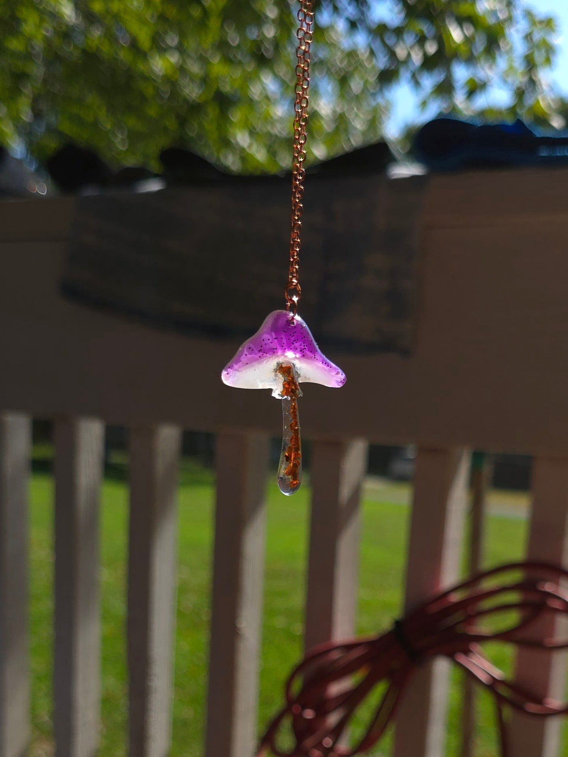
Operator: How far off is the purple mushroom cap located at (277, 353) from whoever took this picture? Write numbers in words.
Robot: Twenty-one centimetres
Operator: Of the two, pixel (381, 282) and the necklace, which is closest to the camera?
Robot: The necklace
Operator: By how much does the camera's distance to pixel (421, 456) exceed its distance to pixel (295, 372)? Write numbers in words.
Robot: Nine centimetres
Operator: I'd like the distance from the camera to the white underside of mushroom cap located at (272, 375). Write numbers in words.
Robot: Twenty-two centimetres
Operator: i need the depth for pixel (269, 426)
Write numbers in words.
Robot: Thirty-three centimetres
